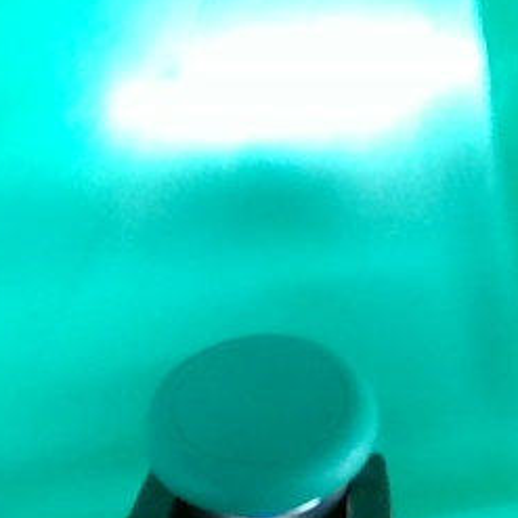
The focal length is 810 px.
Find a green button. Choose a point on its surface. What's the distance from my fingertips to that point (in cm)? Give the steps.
Where the fingertips would meet: at (274, 504), depth ≈ 16.4 cm
Green button: at (265, 426), depth ≈ 13.5 cm
Forward = object depth - fingertip depth = 13.5 - 16.4 = -2.9 cm
Right of the fingertips ≈ 0.0 cm
Down from the fingertips ≈ -2.4 cm
Straight-line distance = sqrt(forward^2 + right^2 + down^2) = sqrt((-2.9)^2 + 0.0^2 + (-2.4)^2) = 3.8 cm
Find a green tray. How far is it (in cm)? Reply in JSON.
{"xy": [139, 22], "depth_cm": 27.2}
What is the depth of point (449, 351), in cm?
28.6
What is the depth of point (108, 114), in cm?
27.4
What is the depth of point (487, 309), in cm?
28.5
